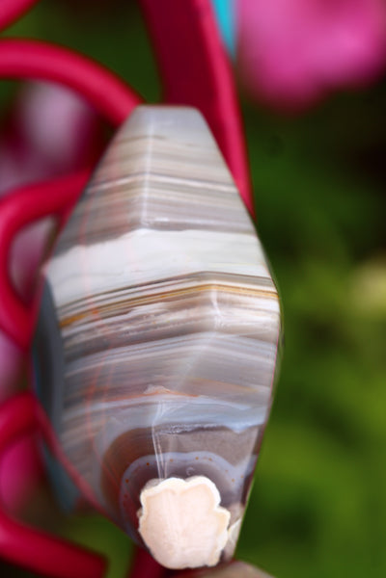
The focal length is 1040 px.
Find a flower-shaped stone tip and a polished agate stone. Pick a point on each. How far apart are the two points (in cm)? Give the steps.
Flower-shaped stone tip: pixel (183, 521), depth ≈ 10.3 cm
Polished agate stone: pixel (160, 341), depth ≈ 10.1 cm
Gap across the image ≈ 1.8 cm
Depth gap = 10.3 − 10.1 = 0.2 cm
Distance = √(gap across the image² + depth gap²) = √(1.8² + 0.2²) = 1.8 cm
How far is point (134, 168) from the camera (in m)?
0.11
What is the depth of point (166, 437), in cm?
10.2
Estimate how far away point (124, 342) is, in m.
0.10
